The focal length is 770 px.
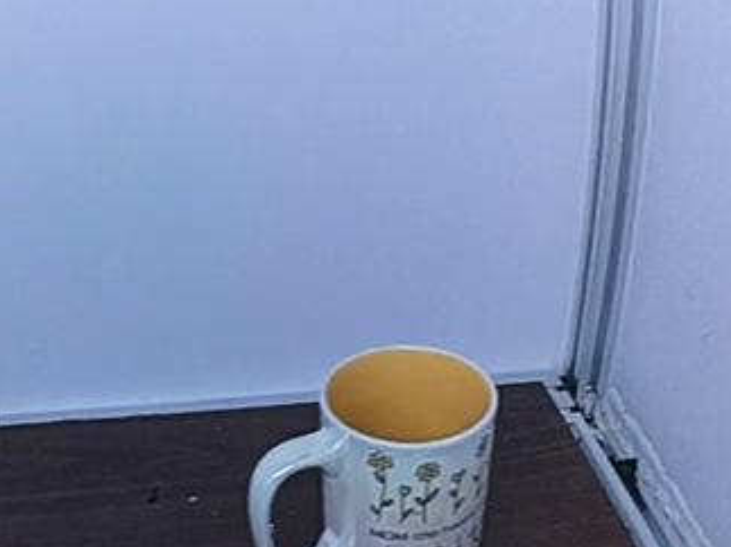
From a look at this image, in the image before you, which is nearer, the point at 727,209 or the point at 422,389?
the point at 422,389

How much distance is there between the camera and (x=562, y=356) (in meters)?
0.62

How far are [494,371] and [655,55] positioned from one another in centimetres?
27.9

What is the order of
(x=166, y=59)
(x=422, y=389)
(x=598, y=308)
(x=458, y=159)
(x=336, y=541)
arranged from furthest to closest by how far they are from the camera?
(x=598, y=308), (x=458, y=159), (x=166, y=59), (x=422, y=389), (x=336, y=541)

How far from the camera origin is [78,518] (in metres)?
0.45

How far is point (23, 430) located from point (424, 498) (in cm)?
33.9

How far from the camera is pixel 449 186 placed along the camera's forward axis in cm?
55.2

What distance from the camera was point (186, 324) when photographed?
56.1cm

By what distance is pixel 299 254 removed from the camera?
55.4 centimetres

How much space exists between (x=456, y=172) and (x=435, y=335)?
5.12 inches

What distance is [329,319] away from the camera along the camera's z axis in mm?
576

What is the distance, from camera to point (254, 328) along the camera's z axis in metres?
0.57

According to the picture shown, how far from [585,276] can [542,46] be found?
0.18m

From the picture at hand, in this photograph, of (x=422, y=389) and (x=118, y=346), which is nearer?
(x=422, y=389)

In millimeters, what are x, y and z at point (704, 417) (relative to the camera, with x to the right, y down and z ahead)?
(224, 89, 465)

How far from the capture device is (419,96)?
0.52 metres

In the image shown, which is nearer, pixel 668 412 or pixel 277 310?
pixel 668 412

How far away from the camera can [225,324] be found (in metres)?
0.56

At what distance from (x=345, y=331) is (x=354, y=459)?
24.2cm

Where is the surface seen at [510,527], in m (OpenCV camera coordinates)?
(0.090, 0.153, 0.446)

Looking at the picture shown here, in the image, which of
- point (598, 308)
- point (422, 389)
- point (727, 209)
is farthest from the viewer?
point (598, 308)

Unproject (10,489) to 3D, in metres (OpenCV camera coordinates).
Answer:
(-0.241, 0.145, 0.469)

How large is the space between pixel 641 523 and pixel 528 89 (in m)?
0.31
